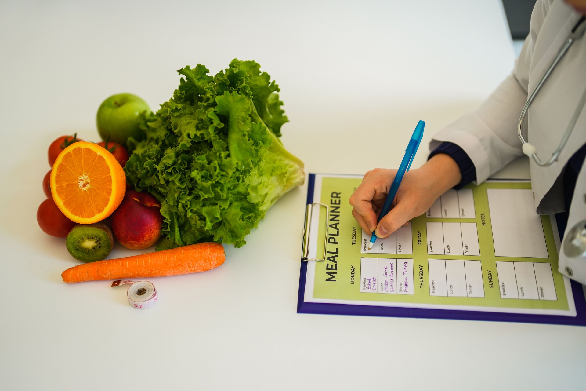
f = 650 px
Operator: Quick one: is the green apple at [121, 117] under 0.036 m wide? Reply YES or NO.
Robot: NO
Operator: Quick one: is the halved orange under 0.03 m wide? Reply YES or NO.
Robot: NO
Operator: Quick one: is the carrot under 0.01 m wide? Reply YES or NO.
Robot: NO
Operator: Tell me the distance between the camera and the metal clipboard clip. Reply in plain English.
Robot: The distance from the camera to the metal clipboard clip is 0.747 m.
Operator: What is the maximum extent of the carrot? Reply in plain English.
Robot: End to end, the carrot spans about 0.183 m.
